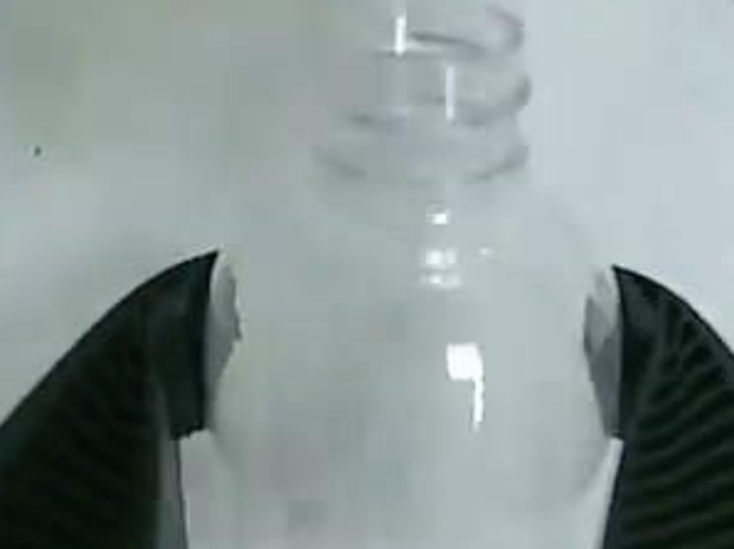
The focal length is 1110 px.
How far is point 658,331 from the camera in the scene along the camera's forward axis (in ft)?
0.407

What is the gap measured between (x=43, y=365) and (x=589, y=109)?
0.319 feet

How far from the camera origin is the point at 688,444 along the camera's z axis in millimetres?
106

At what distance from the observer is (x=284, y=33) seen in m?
0.163

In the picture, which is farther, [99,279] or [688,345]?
[99,279]

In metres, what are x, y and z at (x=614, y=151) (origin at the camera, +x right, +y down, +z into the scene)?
(0.038, -0.019, 0.169)

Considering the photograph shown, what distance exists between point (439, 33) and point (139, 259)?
0.196 ft

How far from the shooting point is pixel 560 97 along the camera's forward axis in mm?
166

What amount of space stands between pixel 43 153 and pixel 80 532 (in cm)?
8.9

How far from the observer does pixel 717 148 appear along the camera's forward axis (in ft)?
0.553

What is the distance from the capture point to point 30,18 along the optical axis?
0.164 metres

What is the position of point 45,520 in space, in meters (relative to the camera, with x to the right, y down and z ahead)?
(-0.027, 0.021, 0.098)

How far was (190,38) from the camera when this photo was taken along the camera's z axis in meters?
0.164

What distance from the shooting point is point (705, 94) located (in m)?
0.165

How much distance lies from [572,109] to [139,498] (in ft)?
0.310

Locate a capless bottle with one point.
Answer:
[422, 422]
